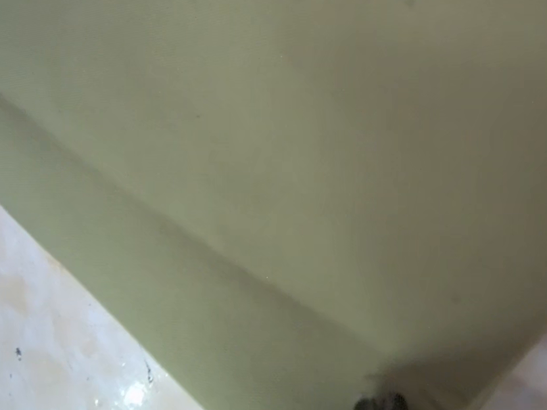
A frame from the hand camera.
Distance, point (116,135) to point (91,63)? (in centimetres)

1.9 centimeters

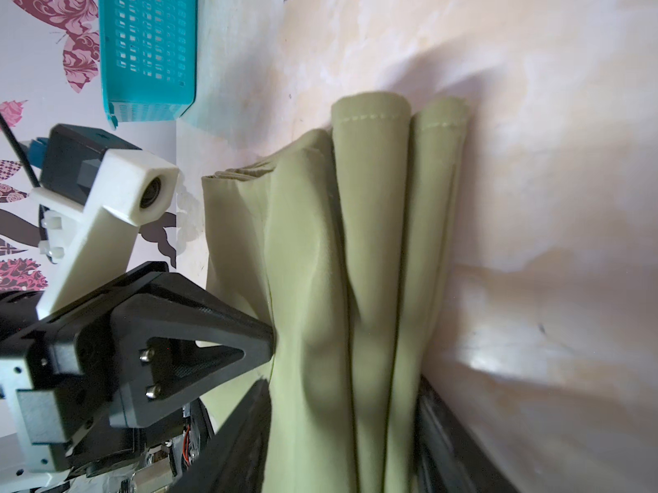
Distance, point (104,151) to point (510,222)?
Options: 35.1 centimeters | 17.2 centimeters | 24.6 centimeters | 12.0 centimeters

17.2 centimeters

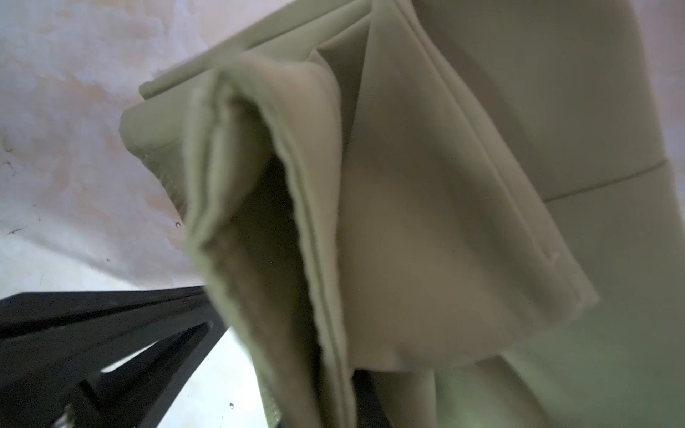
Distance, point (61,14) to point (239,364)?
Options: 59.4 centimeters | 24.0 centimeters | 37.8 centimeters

24.0 centimeters

